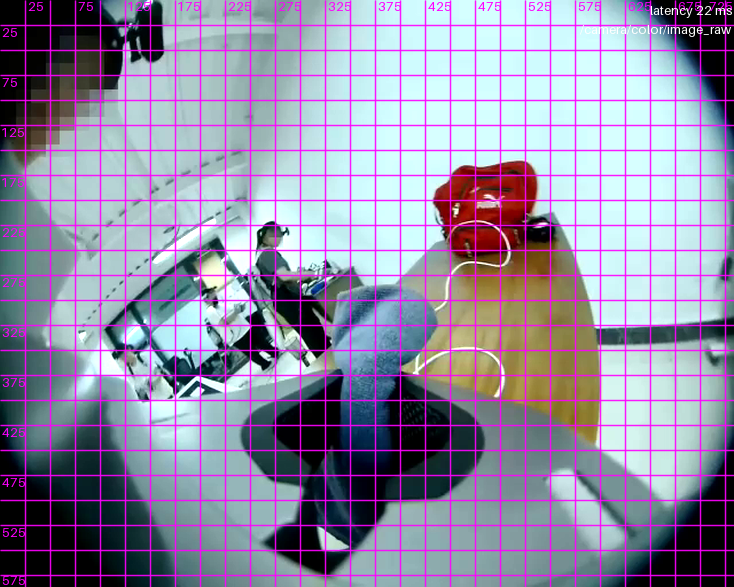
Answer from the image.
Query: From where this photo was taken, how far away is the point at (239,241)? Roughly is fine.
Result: It's roughly 3.3 m from the lens.
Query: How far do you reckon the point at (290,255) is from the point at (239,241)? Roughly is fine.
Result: Around 1.8 m.
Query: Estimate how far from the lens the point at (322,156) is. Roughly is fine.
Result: It's roughly 1.1 m from the lens.
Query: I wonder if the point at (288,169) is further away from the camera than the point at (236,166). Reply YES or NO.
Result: NO
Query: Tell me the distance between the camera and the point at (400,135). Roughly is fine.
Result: About 0.7 m from the camera.
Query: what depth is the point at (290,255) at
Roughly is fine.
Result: The point at (290,255) sits about 2.7 m away.
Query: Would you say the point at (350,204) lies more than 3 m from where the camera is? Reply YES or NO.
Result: NO
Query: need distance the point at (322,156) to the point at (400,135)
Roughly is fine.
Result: About 0.7 m.
